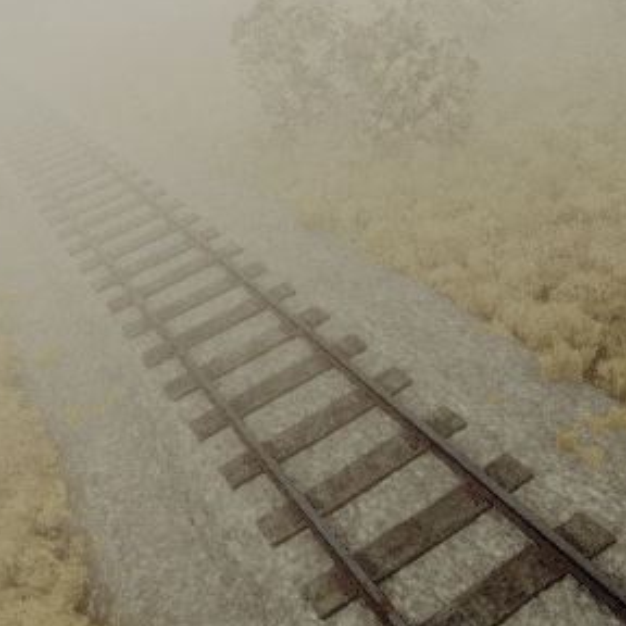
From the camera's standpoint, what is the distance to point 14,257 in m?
15.4

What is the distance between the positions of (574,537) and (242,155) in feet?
42.0

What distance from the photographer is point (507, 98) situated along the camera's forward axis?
1565 centimetres

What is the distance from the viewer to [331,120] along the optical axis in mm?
17722

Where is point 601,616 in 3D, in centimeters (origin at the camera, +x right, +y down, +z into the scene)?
(236, 248, 537)

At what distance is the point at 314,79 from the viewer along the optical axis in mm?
16717

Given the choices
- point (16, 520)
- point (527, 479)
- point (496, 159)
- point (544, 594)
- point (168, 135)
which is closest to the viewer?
point (544, 594)

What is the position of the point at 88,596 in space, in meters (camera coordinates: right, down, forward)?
(-2.47, 3.16, 7.60)

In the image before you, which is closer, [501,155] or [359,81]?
[501,155]

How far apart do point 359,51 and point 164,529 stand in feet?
40.5

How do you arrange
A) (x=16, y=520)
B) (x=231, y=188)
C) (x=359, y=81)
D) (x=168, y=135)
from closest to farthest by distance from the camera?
(x=16, y=520)
(x=231, y=188)
(x=359, y=81)
(x=168, y=135)

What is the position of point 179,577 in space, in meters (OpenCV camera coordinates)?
(-1.36, 2.74, 7.04)

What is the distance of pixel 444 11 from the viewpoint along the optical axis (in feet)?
75.1

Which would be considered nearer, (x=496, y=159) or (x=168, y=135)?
(x=496, y=159)

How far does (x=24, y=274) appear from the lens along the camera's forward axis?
47.6 feet

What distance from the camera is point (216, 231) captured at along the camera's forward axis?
1339 centimetres

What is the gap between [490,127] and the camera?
15.3 metres

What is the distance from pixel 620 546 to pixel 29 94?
28.6 meters

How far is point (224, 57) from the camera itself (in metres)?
26.1

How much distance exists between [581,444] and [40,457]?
6883 mm

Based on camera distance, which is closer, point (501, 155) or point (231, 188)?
point (501, 155)

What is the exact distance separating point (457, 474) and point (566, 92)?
11159 millimetres

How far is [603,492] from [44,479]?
22.1ft
